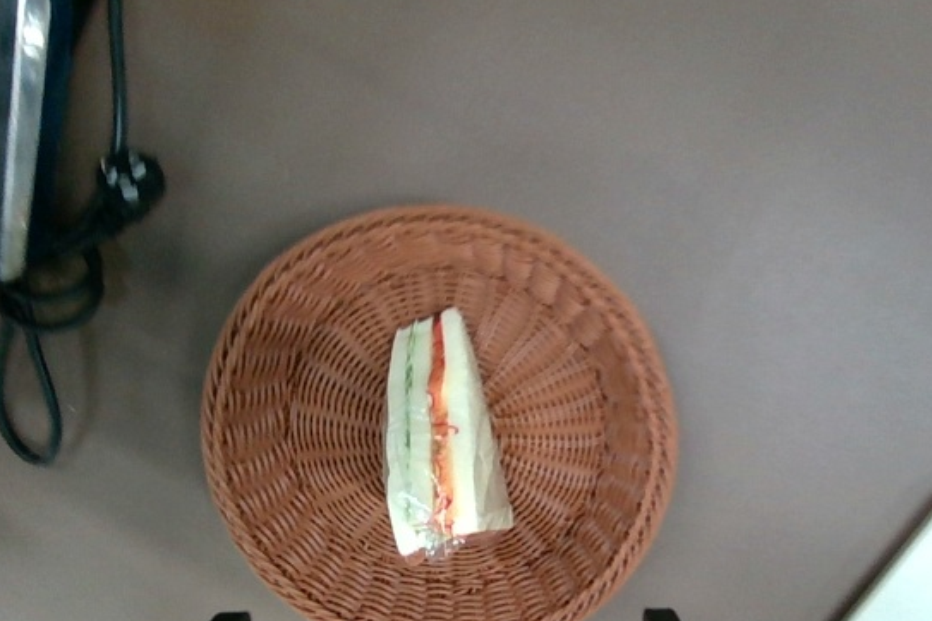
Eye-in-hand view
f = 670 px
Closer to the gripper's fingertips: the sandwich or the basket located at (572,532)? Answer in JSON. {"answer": "sandwich"}
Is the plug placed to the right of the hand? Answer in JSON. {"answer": false}
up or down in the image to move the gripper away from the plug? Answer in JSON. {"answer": "down"}
